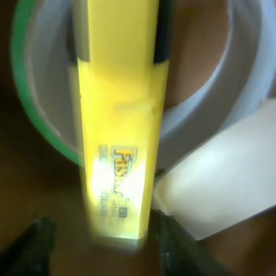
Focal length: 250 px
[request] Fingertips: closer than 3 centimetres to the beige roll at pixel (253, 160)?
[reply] No
